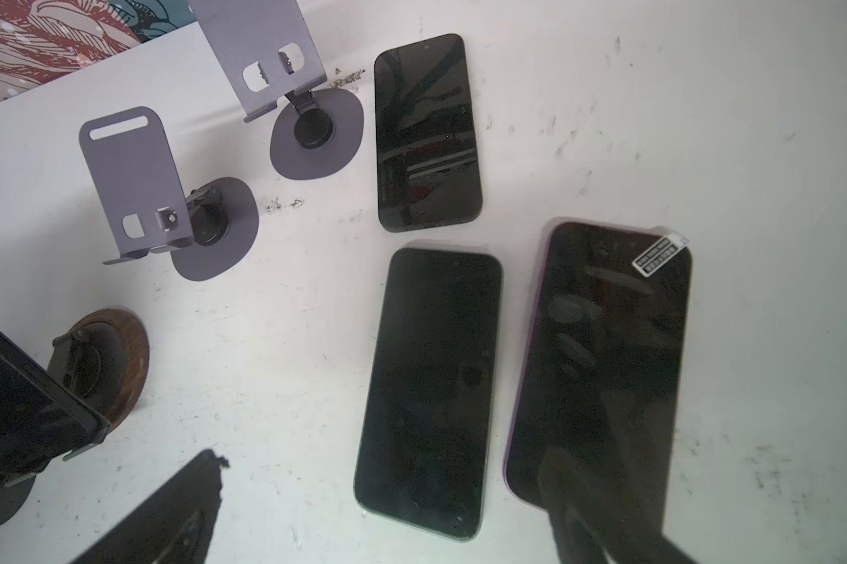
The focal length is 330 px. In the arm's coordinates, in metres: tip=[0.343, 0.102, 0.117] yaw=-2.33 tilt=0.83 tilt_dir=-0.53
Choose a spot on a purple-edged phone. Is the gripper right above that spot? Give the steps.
Purple-edged phone: pixel (603, 355)
Where the gripper would land: (423, 433)
Error right in the picture ≈ 0.098 m
Error up in the picture ≈ 0.038 m
Picture right, in the arm's axes = (cos(yaw), sin(yaw)) = (cos(-2.33), sin(-2.33)) = (-0.688, -0.725)
Picture up, in the arm's axes = (-sin(yaw), cos(yaw)) = (0.725, -0.688)
Move = error right · picture right + error up · picture up = 0.098 · (-0.688, -0.725) + 0.038 · (0.725, -0.688) = (-0.040, -0.097) m
Goal = tip + move = (0.343, 0.102) + (-0.040, -0.097) = (0.303, 0.005) m
Distance to move = √((-0.040)² + (-0.097)²) = 0.105 m
Lined up (within 0.02 m)? 0.105 ≥ 0.02, so no
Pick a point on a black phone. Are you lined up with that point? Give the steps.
Black phone: pixel (429, 390)
Where the gripper would land: (423, 433)
Error right in the picture ≈ 0.005 m
Error up in the picture ≈ 0.021 m
Picture right, in the arm's axes = (cos(yaw), sin(yaw)) = (cos(-2.33), sin(-2.33)) = (-0.688, -0.725)
Picture up, in the arm's axes = (-sin(yaw), cos(yaw)) = (0.725, -0.688)
Move = error right · picture right + error up · picture up = 0.005 · (-0.688, -0.725) + 0.021 · (0.725, -0.688) = (0.012, -0.018) m
Goal = tip + move = (0.343, 0.102) + (0.012, -0.018) = (0.355, 0.084) m
Distance to move = √(0.012² + (-0.018)²) = 0.022 m
Lined up (within 0.02 m)? 0.022 ≥ 0.02, so no
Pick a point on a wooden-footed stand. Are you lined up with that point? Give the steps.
Wooden-footed stand: pixel (134, 355)
Where the gripper would land: (423, 433)
Error right in the picture ≈ -0.215 m
Error up in the picture ≈ 0.047 m
Picture right, in the arm's axes = (cos(yaw), sin(yaw)) = (cos(-2.33), sin(-2.33)) = (-0.688, -0.725)
Picture up, in the arm's axes = (-sin(yaw), cos(yaw)) = (0.725, -0.688)
Move = error right · picture right + error up · picture up = -0.215 · (-0.688, -0.725) + 0.047 · (0.725, -0.688) = (0.182, 0.124) m
Goal = tip + move = (0.343, 0.102) + (0.182, 0.124) = (0.525, 0.226) m
Distance to move = √(0.182² + 0.124²) = 0.220 m
Lined up (within 0.02 m)? 0.220 ≥ 0.02, so no
